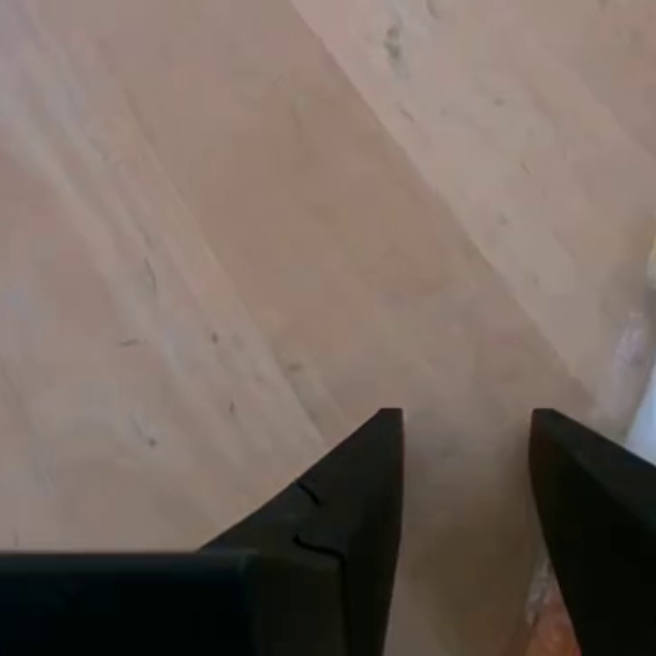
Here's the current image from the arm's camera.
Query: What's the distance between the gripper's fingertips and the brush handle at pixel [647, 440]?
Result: 34 mm
